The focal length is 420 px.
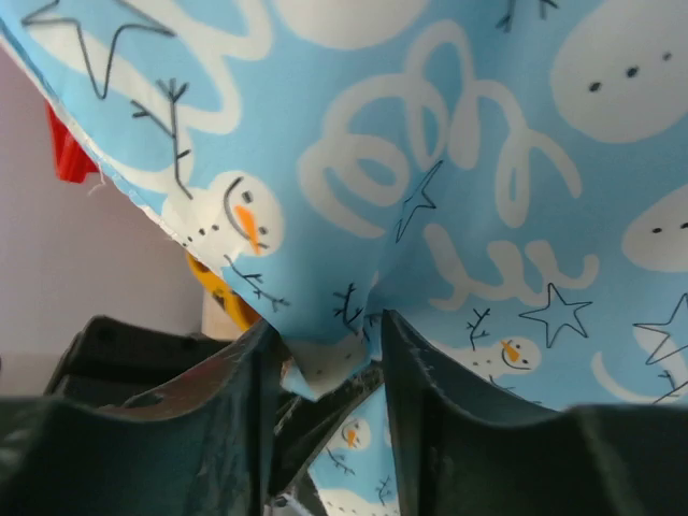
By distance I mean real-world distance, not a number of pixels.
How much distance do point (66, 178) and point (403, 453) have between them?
0.494 metres

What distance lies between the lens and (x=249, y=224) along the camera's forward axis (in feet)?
0.374

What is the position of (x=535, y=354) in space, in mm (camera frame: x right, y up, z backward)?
(69, -33, -150)

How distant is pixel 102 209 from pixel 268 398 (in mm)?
660

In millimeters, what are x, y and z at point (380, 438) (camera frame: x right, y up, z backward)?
(15, -74, -177)

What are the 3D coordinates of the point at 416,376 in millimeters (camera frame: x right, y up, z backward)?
(15, -24, -89)

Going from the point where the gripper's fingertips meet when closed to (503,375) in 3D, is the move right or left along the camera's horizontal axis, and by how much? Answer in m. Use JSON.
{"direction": "right", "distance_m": 0.062}

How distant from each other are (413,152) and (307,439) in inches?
5.09

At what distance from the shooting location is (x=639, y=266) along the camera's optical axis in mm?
128

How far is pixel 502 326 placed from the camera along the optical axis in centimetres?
15.1

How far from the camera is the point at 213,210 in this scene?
11.3 cm

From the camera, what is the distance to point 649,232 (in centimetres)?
12.3

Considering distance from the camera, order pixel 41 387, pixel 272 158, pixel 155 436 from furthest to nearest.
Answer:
pixel 41 387, pixel 272 158, pixel 155 436

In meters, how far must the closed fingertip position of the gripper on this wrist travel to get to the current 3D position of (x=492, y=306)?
0.057

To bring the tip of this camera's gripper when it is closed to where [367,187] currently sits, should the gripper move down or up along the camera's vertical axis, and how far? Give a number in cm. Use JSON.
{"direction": "up", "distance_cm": 4.1}

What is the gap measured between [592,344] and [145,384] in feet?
0.552

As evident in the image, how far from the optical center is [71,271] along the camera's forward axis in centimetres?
63.1

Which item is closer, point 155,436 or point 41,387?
point 155,436

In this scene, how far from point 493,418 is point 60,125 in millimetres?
588

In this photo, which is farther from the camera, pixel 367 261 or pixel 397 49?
pixel 367 261

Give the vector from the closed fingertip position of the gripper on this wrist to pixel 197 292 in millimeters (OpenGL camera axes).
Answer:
(-268, -38, -630)

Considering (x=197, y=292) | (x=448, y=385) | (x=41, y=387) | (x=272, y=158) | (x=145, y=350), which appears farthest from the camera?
(x=197, y=292)

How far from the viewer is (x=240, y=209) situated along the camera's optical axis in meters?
0.112

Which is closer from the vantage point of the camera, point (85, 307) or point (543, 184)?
point (543, 184)

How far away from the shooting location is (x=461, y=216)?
5.54 inches

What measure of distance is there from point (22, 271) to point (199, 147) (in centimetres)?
63.9

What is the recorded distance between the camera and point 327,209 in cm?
11.6
